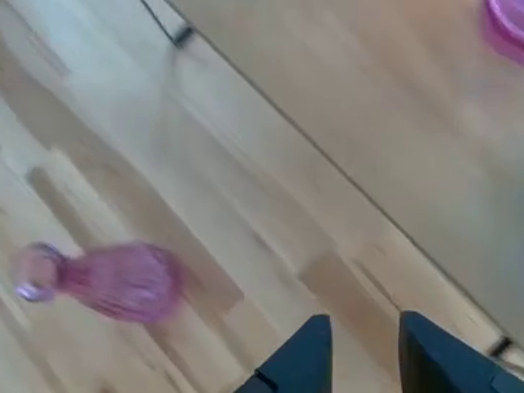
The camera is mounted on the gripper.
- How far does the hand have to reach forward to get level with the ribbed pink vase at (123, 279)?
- Approximately 21.6 centimetres
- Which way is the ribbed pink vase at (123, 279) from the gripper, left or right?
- Left
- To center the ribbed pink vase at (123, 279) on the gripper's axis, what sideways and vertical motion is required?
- Left: 15.7 centimetres; down: 8.3 centimetres
